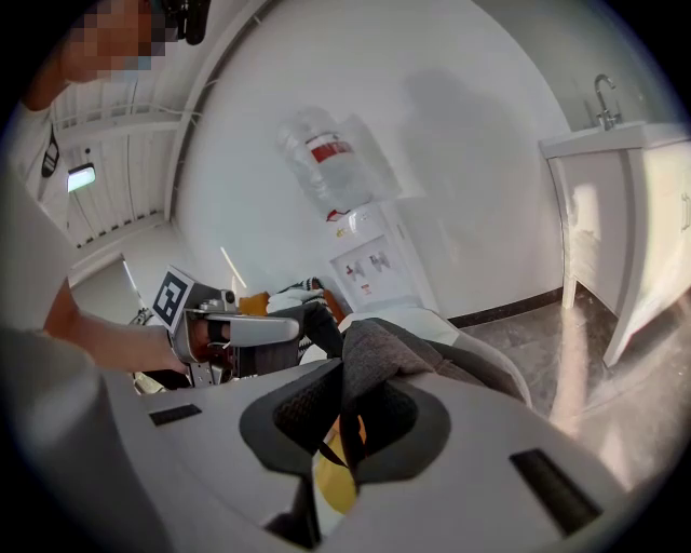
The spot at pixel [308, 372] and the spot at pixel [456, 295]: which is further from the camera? spot at pixel [456, 295]
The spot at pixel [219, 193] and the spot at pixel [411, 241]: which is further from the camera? spot at pixel [219, 193]
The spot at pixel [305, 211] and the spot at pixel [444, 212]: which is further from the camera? spot at pixel [305, 211]
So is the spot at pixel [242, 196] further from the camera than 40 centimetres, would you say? yes
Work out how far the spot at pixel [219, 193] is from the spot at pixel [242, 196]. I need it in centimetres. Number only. 38
